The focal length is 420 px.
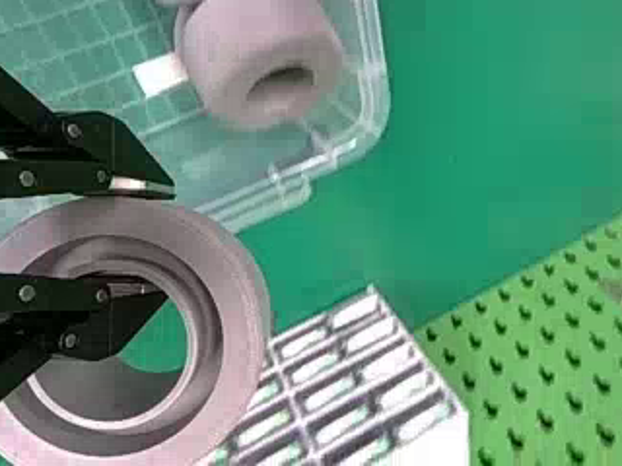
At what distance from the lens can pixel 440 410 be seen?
17.33 inches

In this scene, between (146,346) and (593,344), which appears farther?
(593,344)

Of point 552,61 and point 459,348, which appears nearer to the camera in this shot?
point 552,61

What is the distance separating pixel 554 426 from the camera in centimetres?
53.4

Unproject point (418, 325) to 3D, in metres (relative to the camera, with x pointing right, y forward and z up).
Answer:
(0.184, 0.701, -0.157)

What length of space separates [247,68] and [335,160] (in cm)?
8.9

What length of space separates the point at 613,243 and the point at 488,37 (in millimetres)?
496

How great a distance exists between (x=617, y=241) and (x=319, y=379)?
1.988 feet

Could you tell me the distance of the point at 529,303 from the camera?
2.221 feet

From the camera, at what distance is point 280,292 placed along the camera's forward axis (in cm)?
54.9

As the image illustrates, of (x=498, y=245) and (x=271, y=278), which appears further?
(x=498, y=245)

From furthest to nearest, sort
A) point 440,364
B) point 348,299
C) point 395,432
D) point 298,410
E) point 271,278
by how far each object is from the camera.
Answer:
point 440,364 > point 348,299 > point 271,278 > point 298,410 > point 395,432

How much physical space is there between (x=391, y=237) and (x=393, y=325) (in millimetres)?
118

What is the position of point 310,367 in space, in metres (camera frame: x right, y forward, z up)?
(0.000, 0.527, -0.170)

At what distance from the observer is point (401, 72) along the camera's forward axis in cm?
44.4

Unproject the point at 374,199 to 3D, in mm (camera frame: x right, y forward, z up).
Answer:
(80, 523, 43)

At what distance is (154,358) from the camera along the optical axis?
1.732ft

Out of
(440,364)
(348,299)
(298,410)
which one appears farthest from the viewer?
(440,364)

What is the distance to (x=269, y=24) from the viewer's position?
0.236 meters

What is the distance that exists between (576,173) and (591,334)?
10.04 inches

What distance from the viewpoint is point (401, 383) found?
0.479m

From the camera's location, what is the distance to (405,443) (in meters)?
0.426

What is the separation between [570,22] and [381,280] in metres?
0.407
